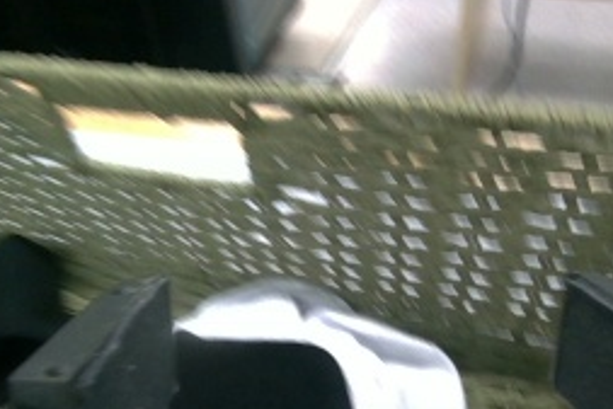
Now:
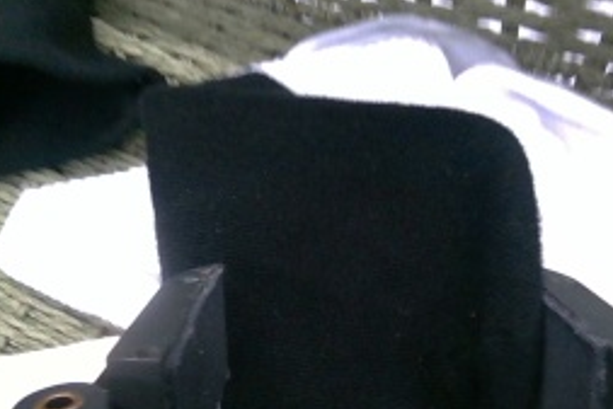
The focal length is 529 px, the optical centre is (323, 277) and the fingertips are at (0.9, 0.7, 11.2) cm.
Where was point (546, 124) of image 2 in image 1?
[364, 345]
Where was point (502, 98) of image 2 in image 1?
[336, 331]
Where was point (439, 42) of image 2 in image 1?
[297, 298]
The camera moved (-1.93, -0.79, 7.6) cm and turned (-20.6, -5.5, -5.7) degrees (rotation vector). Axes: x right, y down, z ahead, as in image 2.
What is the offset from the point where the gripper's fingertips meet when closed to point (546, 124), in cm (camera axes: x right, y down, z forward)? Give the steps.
In image 1: (364, 345)
Lens distortion: small
Corrected for the turn = (364, 345) rotated by (20.6, 5.5, 5.7) degrees = (420, 159)
Shift in x = 420 - 546 = -126 px
Pixels from centre = 420 - 323 = 97 px
Depth = (focal length * move right - pixels from centre * move ahead) / shift = (529 * (-1.93) - 97 * 7.6) / (-126) = (-1020.97 - 737.2) / (-126) = -1758.17 / (-126) = 14.0 cm
Right of the camera = (x - centre x) * depth / focal length = (546 - 323) * 14.0 / 529 = 5.9 cm
Down from the camera = (y - centre y) * depth / focal length = (124 - 277) * 14.0 / 529 = -4.0 cm
Offset = (right, down, depth) - fingertips = (5.9, -4.0, 14.0) - (0.9, 0.7, 11.2) = (5.0, -4.7, 2.8) cm
Would closing now pinch that exact spot? no
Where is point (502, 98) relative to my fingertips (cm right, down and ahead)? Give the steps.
In image 1: (336, 331)
Lens distortion: small
Corrected for the turn = (336, 331) rotated by (20.6, 5.5, 5.7) degrees = (393, 141)
Shift in x = 393 - 502 = -109 px
Pixels from centre = 393 - 323 = 70 px
Depth = (focal length * move right - pixels from centre * move ahead) / shift = (529 * (-1.93) - 70 * 7.6) / (-109) = (-1020.97 - 532) / (-109) = -1552.97 / (-109) = 14.2 cm
Right of the camera = (x - centre x) * depth / focal length = (502 - 323) * 14.2 / 529 = 4.8 cm
Down from the camera = (y - centre y) * depth / focal length = (98 - 277) * 14.2 / 529 = -4.8 cm
Offset = (right, down, depth) - fingertips = (4.8, -4.8, 14.2) - (0.9, 0.7, 11.2) = (3.9, -5.5, 3.0) cm
Would closing now pinch that exact spot? no
